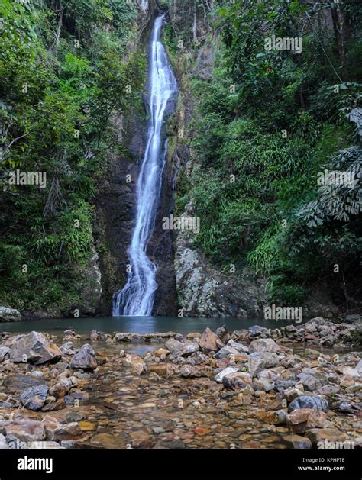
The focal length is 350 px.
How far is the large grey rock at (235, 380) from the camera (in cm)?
385.4
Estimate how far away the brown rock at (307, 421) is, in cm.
274.2
